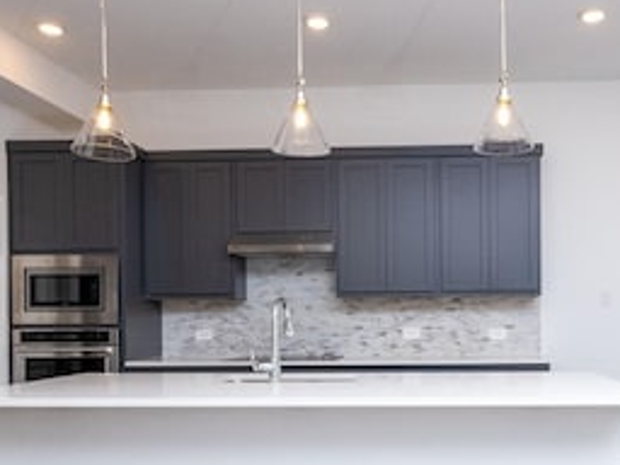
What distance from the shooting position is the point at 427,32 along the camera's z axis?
14.7ft

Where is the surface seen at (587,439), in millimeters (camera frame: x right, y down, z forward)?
(1058, 786, 2514)

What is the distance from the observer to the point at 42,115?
552cm

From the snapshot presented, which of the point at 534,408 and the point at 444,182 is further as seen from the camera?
the point at 444,182

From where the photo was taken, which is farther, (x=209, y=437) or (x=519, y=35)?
(x=519, y=35)

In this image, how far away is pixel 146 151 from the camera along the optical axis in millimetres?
5599

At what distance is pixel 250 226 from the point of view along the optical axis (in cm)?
524

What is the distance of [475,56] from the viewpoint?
4.85 metres

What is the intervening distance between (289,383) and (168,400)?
646mm

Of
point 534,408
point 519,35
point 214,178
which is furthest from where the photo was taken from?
point 214,178

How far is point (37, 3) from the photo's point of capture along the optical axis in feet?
14.3

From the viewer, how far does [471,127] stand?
5.35 m

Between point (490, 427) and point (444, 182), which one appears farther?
point (444, 182)

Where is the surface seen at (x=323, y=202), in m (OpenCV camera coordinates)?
(0.12, -0.19, 5.15)

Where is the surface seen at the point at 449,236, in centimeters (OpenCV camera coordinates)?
(100, 3, 496)

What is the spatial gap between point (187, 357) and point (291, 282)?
3.22 ft

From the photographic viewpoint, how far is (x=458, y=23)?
14.1ft

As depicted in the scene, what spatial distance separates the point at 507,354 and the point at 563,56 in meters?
2.09

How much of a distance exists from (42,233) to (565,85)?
12.6 feet

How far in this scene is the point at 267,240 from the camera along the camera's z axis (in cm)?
521

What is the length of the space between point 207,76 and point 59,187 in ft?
4.22

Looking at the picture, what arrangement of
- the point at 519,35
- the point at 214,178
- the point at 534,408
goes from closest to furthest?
the point at 534,408, the point at 519,35, the point at 214,178

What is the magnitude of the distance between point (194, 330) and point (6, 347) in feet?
4.07
